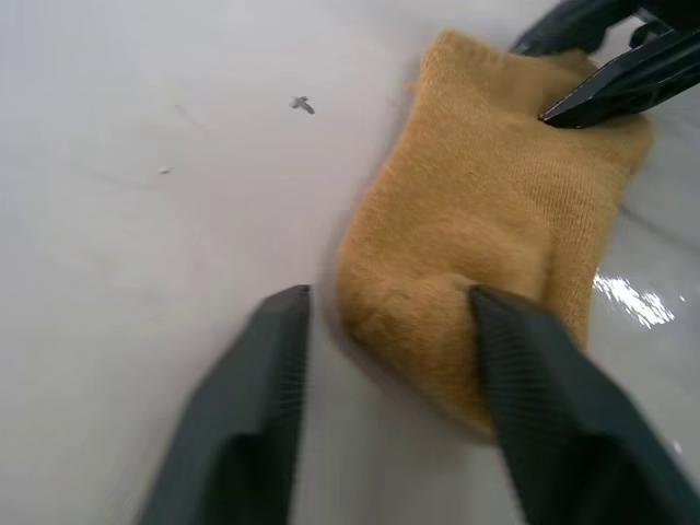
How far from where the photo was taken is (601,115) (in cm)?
15.8

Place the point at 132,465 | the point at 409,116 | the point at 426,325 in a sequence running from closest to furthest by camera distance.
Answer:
the point at 132,465, the point at 426,325, the point at 409,116

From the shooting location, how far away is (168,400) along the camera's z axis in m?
0.08

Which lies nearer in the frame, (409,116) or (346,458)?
(346,458)

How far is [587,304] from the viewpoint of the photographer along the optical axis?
12.0cm

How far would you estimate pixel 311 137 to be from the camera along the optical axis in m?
0.12

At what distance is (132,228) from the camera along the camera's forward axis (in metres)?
0.10

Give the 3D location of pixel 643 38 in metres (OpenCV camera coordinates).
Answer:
(0.120, -0.093, 0.175)

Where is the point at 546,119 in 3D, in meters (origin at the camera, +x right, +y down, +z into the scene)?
(0.071, -0.053, 0.156)

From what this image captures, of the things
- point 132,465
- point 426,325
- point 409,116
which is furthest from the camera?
point 409,116

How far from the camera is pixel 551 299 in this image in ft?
0.39

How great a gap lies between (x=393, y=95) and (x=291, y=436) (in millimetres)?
112

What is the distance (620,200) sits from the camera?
147 millimetres

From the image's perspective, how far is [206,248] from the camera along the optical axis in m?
0.10

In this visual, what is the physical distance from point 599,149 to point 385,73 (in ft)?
0.27

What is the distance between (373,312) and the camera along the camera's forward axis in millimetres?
98

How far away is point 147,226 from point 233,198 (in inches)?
0.85

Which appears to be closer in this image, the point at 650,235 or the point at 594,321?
the point at 594,321

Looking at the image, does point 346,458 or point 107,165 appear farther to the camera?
point 107,165

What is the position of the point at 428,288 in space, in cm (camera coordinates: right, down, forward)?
(1.8, 0.5, 10.1)

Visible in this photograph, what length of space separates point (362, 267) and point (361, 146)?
41 millimetres
